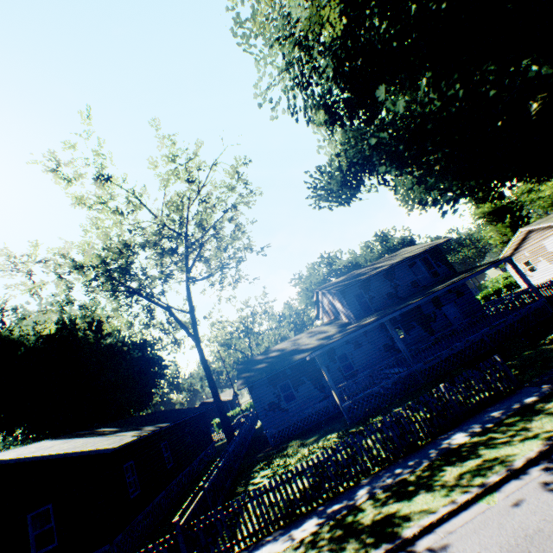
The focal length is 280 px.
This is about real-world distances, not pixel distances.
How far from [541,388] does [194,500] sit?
1280 cm

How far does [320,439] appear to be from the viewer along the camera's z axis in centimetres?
1585

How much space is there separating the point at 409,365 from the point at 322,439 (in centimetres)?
769

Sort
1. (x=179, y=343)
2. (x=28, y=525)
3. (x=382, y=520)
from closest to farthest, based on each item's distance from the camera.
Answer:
(x=382, y=520) < (x=28, y=525) < (x=179, y=343)

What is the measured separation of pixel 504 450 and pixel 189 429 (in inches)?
976

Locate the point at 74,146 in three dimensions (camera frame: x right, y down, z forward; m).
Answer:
(-15.96, -10.29, 21.88)

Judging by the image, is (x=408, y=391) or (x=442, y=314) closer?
(x=408, y=391)

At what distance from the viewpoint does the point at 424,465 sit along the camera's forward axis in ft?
26.2

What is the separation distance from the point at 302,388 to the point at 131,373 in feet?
72.4

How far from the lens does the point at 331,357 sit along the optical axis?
21.7 metres

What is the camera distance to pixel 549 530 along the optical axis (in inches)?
181

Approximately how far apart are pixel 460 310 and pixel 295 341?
46.3 feet

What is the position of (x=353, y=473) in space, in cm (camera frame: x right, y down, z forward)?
(256, 654, 916)

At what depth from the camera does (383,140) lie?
1452cm

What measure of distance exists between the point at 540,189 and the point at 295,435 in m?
37.8

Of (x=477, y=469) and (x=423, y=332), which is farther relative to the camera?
(x=423, y=332)

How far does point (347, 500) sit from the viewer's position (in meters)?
8.14

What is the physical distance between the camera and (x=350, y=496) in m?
8.30

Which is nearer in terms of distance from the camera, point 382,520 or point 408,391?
point 382,520

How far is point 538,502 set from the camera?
17.0 ft

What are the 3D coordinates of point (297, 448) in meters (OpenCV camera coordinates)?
(1.24, 10.08, 16.25)

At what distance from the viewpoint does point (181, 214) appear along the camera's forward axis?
1096 inches

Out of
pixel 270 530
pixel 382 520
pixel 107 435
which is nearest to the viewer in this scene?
pixel 382 520
